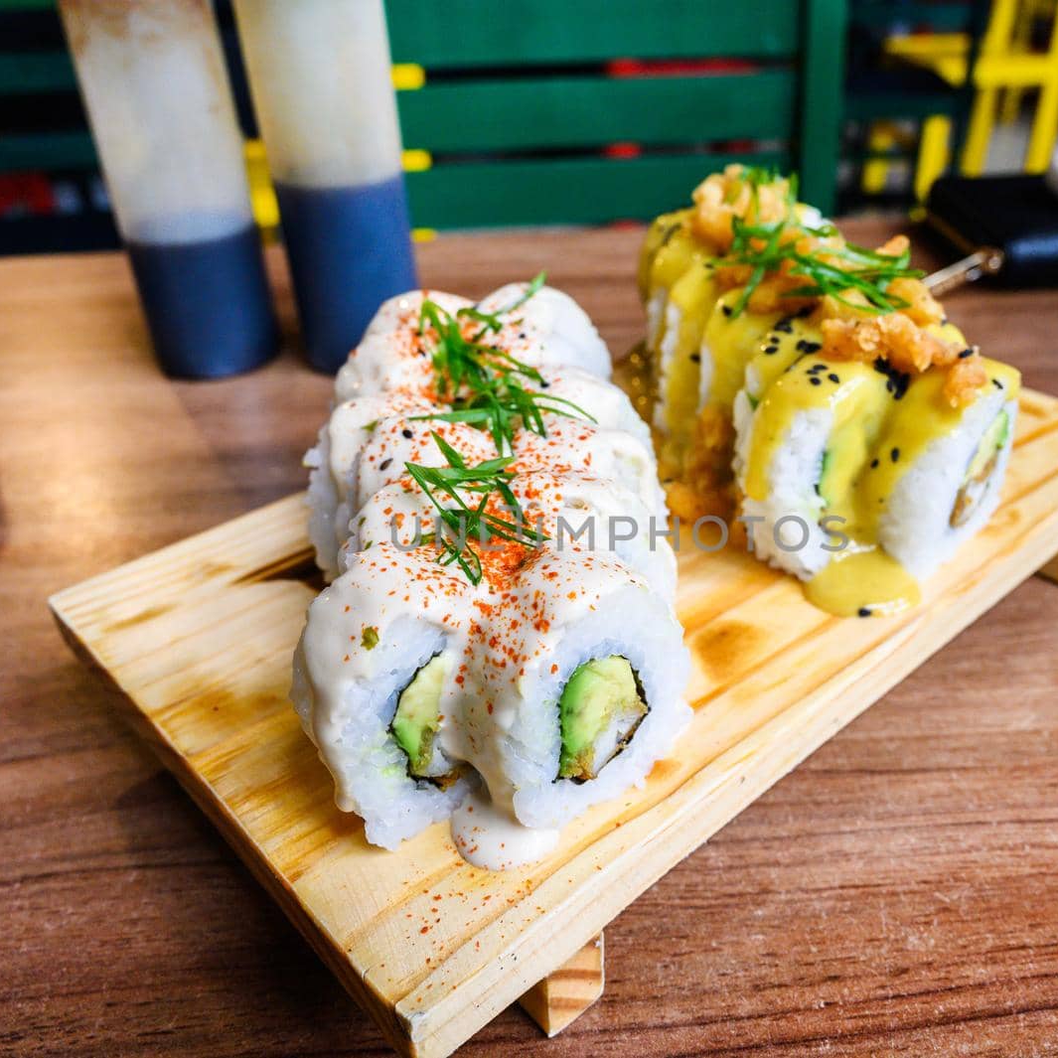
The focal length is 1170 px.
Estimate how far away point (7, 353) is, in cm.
44.9
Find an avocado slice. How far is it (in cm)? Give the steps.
Position in the image: (597, 715)
Endpoints: (573, 780), (620, 655)
Apparent size = √((620 - 573)² + (780 - 655)²) = 134 px
True size ≈ 2.4 cm
Distance = focal length × true size / apparent size = 1170 × 2.4 / 134 = 21.0 cm
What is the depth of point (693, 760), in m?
0.231
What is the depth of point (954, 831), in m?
0.247
